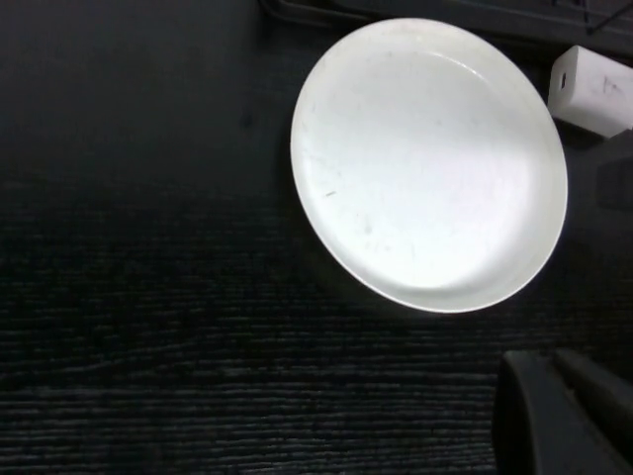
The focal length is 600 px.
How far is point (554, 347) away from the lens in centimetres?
40.2

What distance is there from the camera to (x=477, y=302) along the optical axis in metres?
0.382

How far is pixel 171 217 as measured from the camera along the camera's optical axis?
35.1cm

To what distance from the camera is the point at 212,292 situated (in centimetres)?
34.6

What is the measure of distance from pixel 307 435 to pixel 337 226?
128 millimetres

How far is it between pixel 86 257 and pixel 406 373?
0.199m

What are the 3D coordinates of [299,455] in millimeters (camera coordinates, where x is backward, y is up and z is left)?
(-337, -118, 8)

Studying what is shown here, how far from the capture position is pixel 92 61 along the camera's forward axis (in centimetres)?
36.2

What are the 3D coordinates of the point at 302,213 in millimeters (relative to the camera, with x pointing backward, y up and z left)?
(-375, 20, 7)

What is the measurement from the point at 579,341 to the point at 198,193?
0.272 meters

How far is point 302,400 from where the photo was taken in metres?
0.345

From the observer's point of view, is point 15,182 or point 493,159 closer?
point 15,182

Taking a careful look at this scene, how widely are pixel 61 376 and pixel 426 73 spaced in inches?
11.96

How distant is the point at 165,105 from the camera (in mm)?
368

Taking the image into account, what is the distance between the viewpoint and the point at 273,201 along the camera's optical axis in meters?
0.372

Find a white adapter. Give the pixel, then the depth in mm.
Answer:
(593,86), 426 mm
